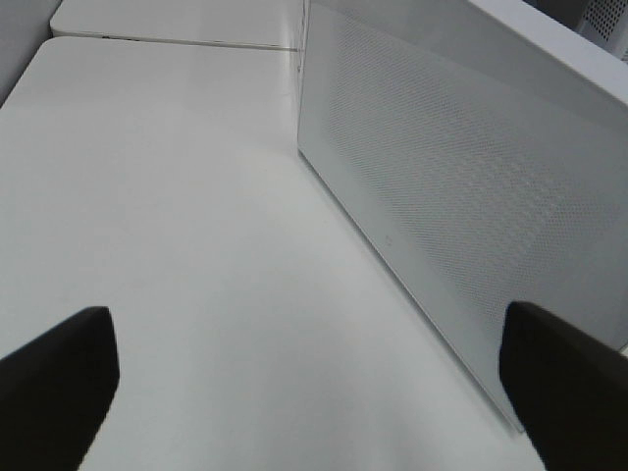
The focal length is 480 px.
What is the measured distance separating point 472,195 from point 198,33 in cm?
52.5

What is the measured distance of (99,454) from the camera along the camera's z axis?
1.067ft

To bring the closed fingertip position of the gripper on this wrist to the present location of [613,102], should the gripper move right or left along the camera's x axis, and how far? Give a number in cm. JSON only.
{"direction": "right", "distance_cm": 13.1}

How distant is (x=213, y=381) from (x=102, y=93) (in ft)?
1.291

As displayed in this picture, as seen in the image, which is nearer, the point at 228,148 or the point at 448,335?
the point at 448,335

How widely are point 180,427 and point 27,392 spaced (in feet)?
0.935

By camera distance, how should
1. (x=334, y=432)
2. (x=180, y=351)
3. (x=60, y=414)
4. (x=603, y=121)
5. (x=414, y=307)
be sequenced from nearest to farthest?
(x=60, y=414) < (x=603, y=121) < (x=334, y=432) < (x=180, y=351) < (x=414, y=307)

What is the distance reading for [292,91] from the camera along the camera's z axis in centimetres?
61.7

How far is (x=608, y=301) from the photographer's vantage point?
0.247 meters

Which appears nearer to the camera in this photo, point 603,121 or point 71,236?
point 603,121

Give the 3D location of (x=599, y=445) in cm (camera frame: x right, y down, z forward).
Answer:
(5.1, 4.1, 8.6)

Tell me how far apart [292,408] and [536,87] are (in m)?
0.264

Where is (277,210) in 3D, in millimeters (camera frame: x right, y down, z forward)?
(-35, -4, 482)

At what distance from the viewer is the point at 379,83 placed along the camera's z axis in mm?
363

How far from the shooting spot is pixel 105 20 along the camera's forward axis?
0.699m

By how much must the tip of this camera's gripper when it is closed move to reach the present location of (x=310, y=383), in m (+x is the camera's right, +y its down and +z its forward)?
(-0.001, 0.096, 0.247)

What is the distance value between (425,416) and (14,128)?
50.8 cm

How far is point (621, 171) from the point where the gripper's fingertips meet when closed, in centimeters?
17.8

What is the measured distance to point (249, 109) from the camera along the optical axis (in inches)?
23.09

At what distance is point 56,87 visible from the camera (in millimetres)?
589

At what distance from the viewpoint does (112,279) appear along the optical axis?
417 millimetres

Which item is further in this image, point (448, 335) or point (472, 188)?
point (448, 335)

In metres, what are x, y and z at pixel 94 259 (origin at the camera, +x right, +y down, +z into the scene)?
(-0.191, 0.040, 0.429)

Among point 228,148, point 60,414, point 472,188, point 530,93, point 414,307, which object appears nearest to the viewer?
point 60,414

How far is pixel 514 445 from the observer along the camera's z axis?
0.348 metres

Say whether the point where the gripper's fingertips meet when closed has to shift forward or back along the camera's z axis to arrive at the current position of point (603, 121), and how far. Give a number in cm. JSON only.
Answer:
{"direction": "forward", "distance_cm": 9.8}

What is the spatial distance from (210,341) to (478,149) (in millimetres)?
246
